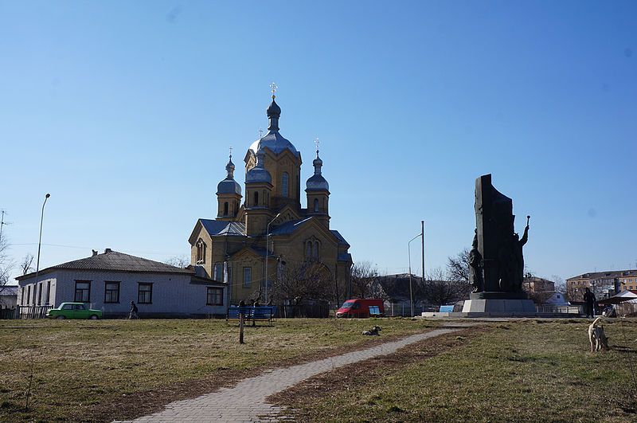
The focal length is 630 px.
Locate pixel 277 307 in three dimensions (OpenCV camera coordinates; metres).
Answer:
(-2.84, 6.62, 43.44)

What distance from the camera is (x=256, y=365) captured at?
39.9 ft

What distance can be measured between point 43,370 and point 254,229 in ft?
173

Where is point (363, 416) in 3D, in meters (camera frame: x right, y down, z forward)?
(0.51, 2.33, 7.15)

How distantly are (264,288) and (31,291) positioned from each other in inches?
779

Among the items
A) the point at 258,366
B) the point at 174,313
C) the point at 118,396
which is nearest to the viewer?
the point at 118,396

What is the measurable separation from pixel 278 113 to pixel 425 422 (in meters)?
66.3

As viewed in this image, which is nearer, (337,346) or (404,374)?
(404,374)

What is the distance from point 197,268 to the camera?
6575 centimetres

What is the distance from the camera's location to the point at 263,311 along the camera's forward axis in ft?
94.2

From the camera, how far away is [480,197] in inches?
1155

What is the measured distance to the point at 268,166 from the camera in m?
67.7

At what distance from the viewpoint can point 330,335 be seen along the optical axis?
19625 mm

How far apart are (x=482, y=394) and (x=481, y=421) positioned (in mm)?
1427

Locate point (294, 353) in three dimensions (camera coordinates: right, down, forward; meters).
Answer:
(-0.56, 3.24, 14.34)

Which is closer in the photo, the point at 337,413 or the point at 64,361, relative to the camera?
the point at 337,413

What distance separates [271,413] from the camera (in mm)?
7465

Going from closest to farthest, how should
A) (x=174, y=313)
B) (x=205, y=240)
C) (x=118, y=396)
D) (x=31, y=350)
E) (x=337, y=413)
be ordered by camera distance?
1. (x=337, y=413)
2. (x=118, y=396)
3. (x=31, y=350)
4. (x=174, y=313)
5. (x=205, y=240)

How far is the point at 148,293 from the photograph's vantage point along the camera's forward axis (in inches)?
1754

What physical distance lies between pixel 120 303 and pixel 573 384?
127 ft

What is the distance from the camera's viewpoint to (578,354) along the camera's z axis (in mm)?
12156

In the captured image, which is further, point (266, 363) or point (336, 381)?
point (266, 363)

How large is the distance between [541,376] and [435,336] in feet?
27.3
